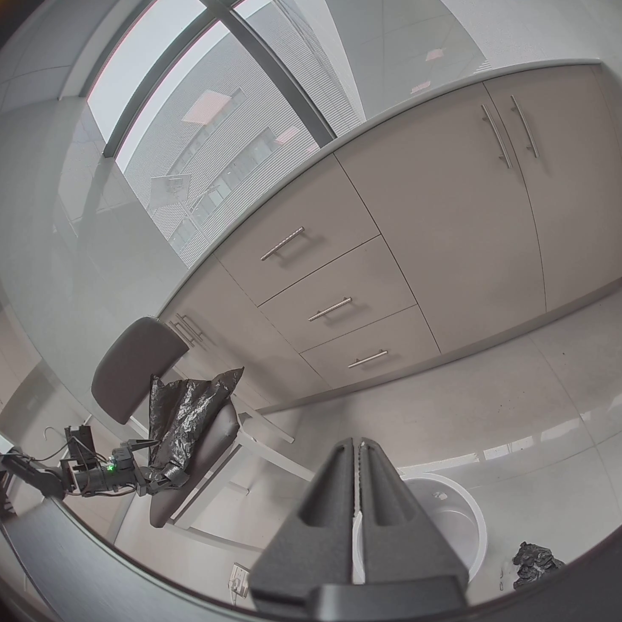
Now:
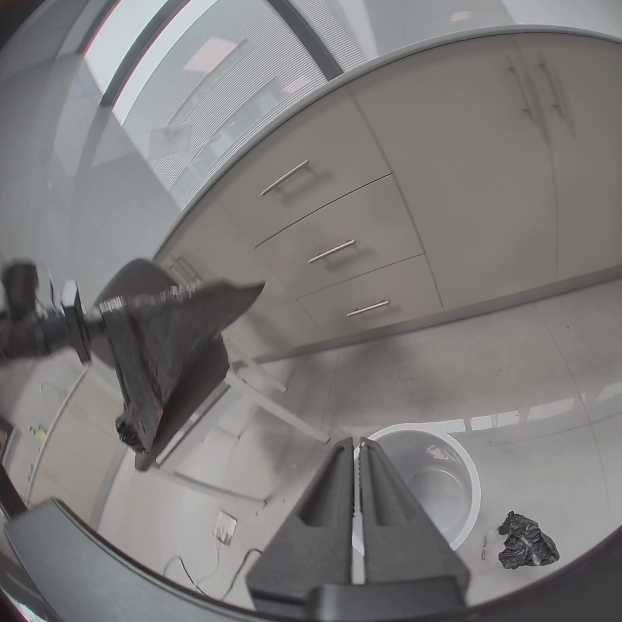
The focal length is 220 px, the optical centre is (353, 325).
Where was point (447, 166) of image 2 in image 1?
[431, 222]
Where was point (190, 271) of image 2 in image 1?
[195, 328]
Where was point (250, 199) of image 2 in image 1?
[251, 263]
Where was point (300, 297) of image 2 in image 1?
[302, 351]
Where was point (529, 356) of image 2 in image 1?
[528, 388]
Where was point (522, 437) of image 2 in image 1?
[529, 468]
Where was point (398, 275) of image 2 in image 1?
[394, 325]
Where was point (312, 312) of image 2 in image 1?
[315, 365]
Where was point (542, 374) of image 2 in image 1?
[543, 404]
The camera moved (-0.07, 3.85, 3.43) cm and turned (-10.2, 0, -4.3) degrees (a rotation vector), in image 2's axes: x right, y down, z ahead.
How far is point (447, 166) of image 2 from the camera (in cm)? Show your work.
Same point in image 1: (431, 222)
Lens distortion: too large to triangulate
Depth ~ 39.6 cm
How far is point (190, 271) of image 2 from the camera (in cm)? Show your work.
Same point in image 1: (195, 328)
Lens distortion: too large to triangulate
Depth ~ 73.5 cm
